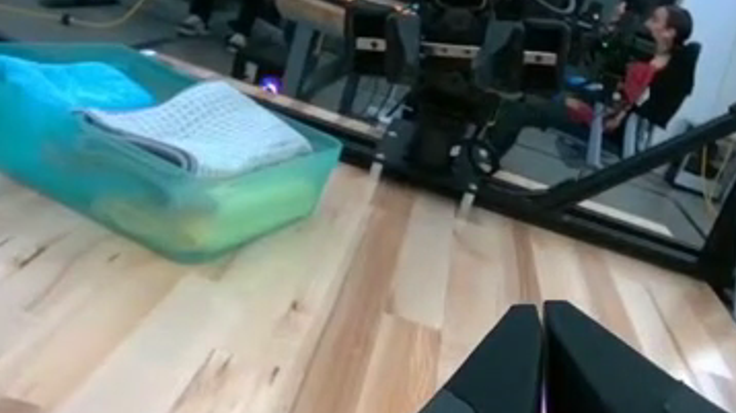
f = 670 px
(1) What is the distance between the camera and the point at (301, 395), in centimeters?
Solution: 37.5 cm
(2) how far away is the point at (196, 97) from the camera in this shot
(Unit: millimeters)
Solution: 561 mm
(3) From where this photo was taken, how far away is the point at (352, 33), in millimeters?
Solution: 578 mm
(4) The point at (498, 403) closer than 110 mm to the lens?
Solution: yes
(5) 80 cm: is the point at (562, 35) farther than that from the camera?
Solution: no
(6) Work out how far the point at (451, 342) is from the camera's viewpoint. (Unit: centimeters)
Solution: 46.8 cm
